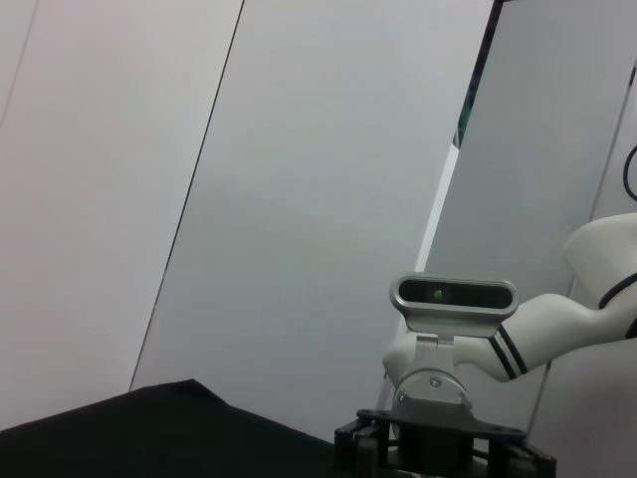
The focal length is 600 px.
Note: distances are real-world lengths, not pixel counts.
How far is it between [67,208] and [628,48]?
1296 mm

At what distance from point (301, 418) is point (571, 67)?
1084mm

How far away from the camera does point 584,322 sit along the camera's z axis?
1.776ft

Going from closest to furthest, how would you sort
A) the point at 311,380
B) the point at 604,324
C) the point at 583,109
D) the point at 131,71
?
the point at 604,324, the point at 131,71, the point at 311,380, the point at 583,109

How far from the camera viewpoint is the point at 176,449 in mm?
736

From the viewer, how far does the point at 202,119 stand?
982mm

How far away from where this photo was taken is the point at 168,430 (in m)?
0.79

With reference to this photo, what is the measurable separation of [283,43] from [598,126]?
0.83 m

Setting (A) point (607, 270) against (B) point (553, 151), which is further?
(B) point (553, 151)

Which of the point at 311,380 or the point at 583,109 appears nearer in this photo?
the point at 311,380

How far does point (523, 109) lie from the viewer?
151.1cm

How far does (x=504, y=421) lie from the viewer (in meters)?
1.39

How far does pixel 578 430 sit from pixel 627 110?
72.2 centimetres

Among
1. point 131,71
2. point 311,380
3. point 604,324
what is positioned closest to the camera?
point 604,324

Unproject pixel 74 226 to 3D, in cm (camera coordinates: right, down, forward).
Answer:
(-30.4, -2.0, 78.1)

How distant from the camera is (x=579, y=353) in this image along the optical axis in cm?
132.0

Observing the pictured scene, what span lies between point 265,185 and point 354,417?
0.39 metres

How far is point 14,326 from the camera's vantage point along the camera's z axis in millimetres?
732

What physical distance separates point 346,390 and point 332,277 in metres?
0.18

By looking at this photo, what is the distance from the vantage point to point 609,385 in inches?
50.65

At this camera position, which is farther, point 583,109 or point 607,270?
point 583,109

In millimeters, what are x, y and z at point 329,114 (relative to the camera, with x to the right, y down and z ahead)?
(29, -205, 970)

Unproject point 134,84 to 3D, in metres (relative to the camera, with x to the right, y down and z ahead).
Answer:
(-0.235, -0.210, 0.811)
